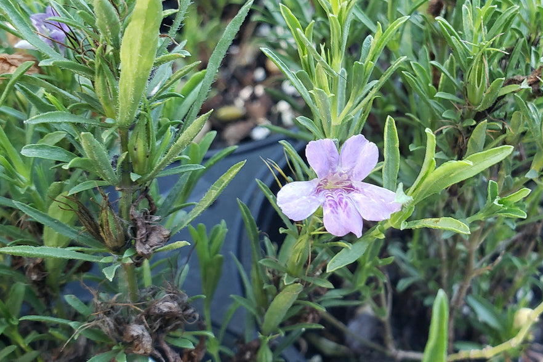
- Do you know how wide the seed pod at 110,226 is? Use centimetres.
- 0.5 cm.
- How wide must the gripper open to fit around the light green leaf at 458,170? Use centimetres.
- 0.5 cm.
- Determine whether the purple flower at 339,188 is narrower than 6 cm.
Options: No | Yes
- Yes
- How far should the jaws open to grab the narrow lance-shaped leaf at 391,154? Use centimetres.
- 0.4 cm.
- How long would the light green leaf at 458,170 be if I held it up to a ruler?
Options: 1.3 cm | 2.5 cm | 5.1 cm
- 2.5 cm
- Could you tell me how long the seed pod at 110,226 is in the real world? Use centimetres.
- 1.6 cm.
